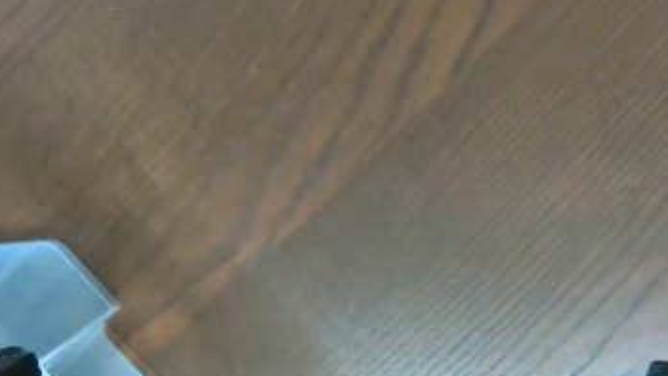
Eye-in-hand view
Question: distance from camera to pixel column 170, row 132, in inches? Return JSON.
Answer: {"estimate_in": 14.8}

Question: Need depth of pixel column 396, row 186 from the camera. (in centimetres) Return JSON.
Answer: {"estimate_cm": 35.3}

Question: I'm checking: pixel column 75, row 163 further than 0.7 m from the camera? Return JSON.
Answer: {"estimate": false}

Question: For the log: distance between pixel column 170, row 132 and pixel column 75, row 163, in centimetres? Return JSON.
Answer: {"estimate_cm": 6.7}

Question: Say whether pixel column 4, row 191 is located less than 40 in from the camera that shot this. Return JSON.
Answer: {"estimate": true}

